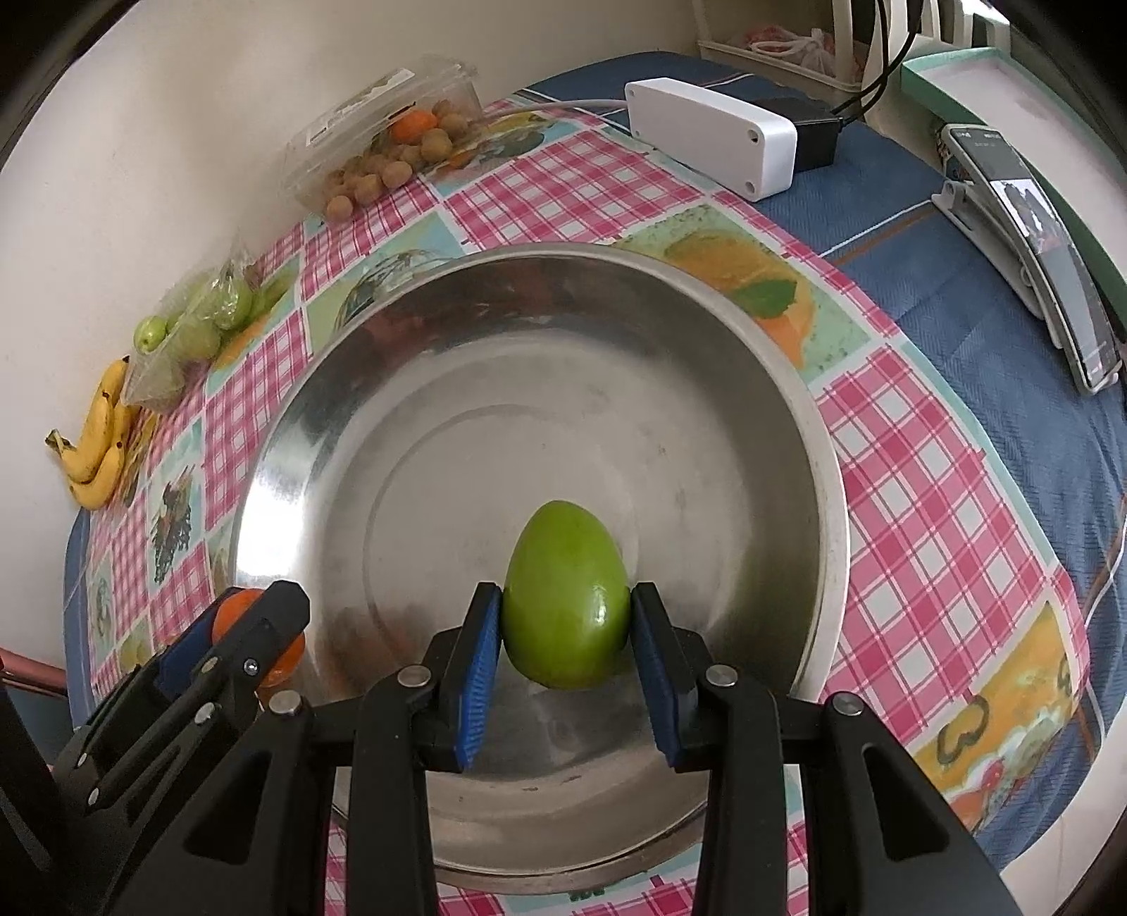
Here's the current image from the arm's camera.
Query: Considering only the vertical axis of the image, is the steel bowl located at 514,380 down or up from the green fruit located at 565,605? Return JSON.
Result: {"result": "up"}
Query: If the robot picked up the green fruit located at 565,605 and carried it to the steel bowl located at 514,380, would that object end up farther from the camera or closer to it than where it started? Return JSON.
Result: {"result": "farther"}
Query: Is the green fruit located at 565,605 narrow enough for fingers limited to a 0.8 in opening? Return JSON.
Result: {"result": false}
